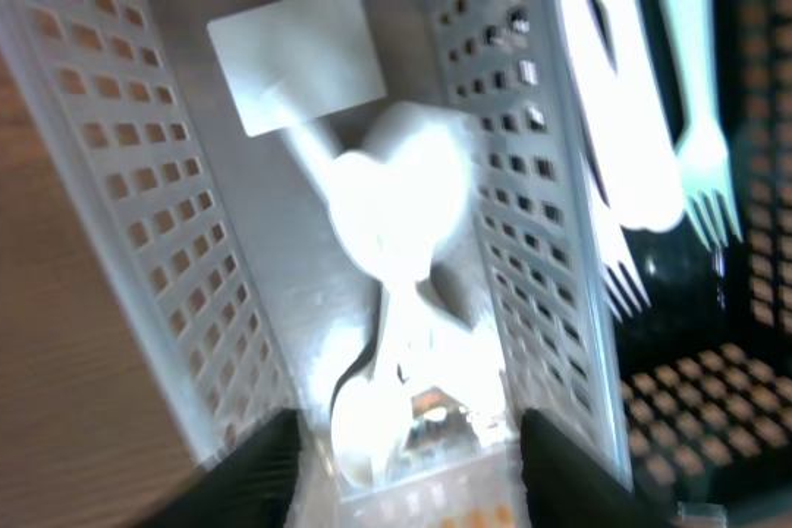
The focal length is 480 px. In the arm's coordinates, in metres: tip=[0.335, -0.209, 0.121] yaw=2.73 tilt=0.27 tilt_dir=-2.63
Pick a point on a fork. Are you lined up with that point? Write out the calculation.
Fork: at (698, 185)
Going straight down, the gripper lands at: (354, 272)
Error right in the image ≈ 0.159 m
Error up in the image ≈ 0.040 m
Image right, in the arm's axes = (cos(yaw), sin(yaw)) = (cos(2.73), sin(2.73)) = (-0.916, 0.400)
Image up, in the arm's axes = (-sin(yaw), cos(yaw)) = (-0.400, -0.916)
Move = error right * image right + error up * image up = 0.159 * (-0.916, 0.400) + 0.040 * (-0.400, -0.916) = (-0.162, 0.027) m
New position = tip + move = (0.335, -0.209) + (-0.162, 0.027) = (0.173, -0.182) m
Distance to move = sqrt((-0.162)^2 + 0.027^2) = 0.164 m
Lined up (within 0.02 m)? 0.164 >= 0.02, so no
